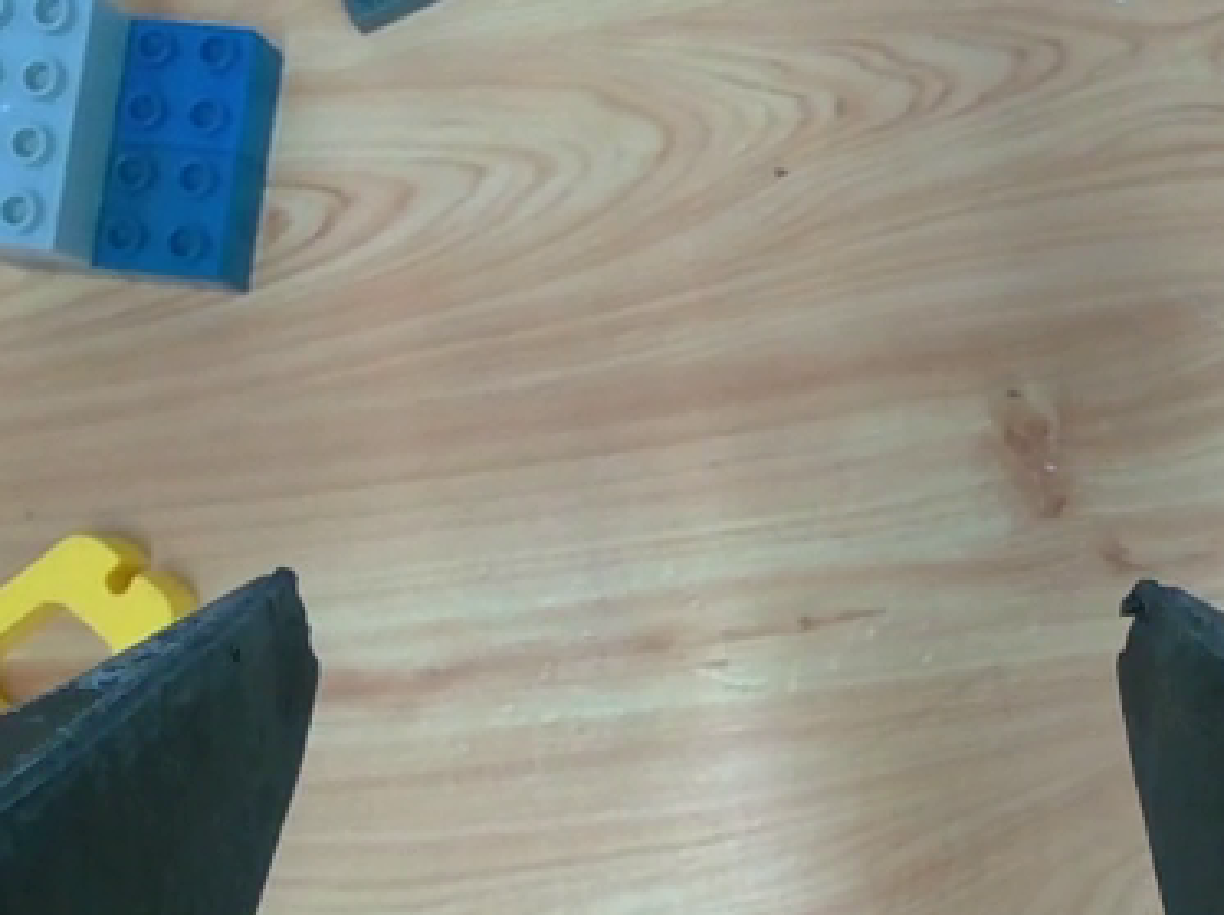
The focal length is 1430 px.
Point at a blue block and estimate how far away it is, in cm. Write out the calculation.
Position in the image: (195, 106)
Edges: (170, 277), (209, 28)
Size in the image = √((209 − 170)² + (277 − 28)²) = 252 px
Physical size ≈ 6.3 cm
Depth = focal length × physical size ÷ size in the image = 1430 × 6.3 ÷ 252 = 35.8 cm
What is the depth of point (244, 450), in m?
0.363
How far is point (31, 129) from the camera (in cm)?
32.9
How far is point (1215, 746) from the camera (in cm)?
12.2
